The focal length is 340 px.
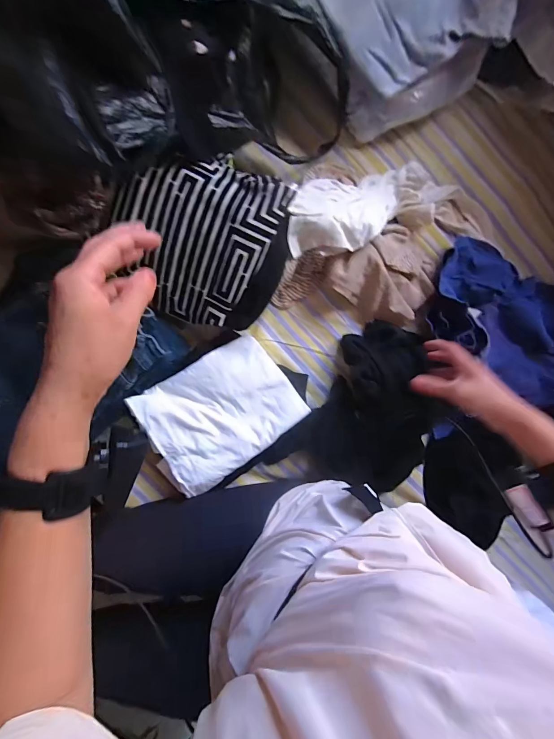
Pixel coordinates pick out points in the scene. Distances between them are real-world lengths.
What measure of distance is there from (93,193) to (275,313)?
1.031ft

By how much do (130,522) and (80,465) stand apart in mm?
391

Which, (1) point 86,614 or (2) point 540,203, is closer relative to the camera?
(1) point 86,614

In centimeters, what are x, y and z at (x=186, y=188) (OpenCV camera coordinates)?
(-12.3, -24.8, 47.0)

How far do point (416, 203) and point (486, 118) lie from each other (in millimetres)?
222

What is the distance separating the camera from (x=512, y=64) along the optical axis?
0.569 m

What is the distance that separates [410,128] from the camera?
60.3 cm

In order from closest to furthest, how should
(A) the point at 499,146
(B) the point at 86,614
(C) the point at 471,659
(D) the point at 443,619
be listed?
(C) the point at 471,659
(D) the point at 443,619
(B) the point at 86,614
(A) the point at 499,146

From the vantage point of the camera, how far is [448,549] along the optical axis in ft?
1.230

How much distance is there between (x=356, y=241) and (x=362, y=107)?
0.223 metres

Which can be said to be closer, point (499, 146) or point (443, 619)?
point (443, 619)

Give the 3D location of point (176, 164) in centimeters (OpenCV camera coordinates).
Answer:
(-13.8, -28.0, 47.0)

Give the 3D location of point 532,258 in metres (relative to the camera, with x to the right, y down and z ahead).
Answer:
(0.481, -0.209, 0.647)

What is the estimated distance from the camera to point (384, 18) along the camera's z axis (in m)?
0.469

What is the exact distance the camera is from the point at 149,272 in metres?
0.286

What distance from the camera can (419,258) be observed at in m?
0.599

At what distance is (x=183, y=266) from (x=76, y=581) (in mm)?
399

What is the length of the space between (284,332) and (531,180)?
0.538m

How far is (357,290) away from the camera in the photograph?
0.584 m

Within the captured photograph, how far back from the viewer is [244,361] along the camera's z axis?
57.0cm

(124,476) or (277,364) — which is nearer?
(124,476)

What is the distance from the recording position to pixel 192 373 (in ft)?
1.855

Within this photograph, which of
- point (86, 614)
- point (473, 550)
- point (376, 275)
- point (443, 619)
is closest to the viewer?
point (443, 619)
